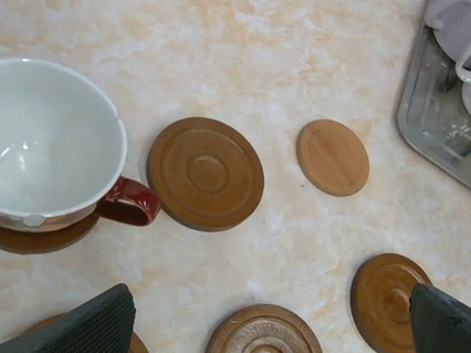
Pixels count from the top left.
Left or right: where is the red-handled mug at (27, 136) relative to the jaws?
I'd say left.
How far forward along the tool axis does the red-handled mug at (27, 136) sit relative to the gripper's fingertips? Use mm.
Around 201 millimeters forward.
